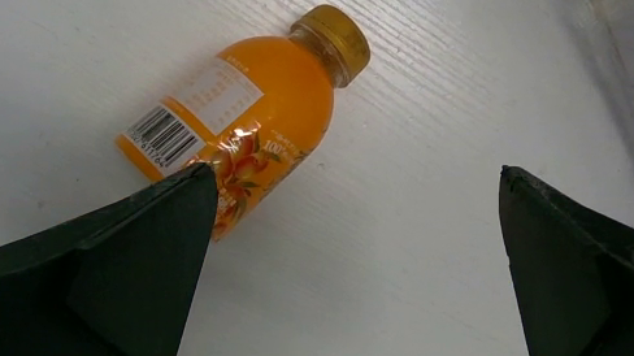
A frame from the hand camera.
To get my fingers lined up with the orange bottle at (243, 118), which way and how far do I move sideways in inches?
1.9in left
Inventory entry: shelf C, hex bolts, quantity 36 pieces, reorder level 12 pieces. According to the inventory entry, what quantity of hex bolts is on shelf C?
36 pieces
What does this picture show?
An orange bottle with a gold-coloured cap and fruit on its label lies on a pale surface, with two dark gripper fingers at the lower edges of the view.
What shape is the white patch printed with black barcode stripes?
Rectangular
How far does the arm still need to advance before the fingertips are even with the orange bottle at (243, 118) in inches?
1.9in
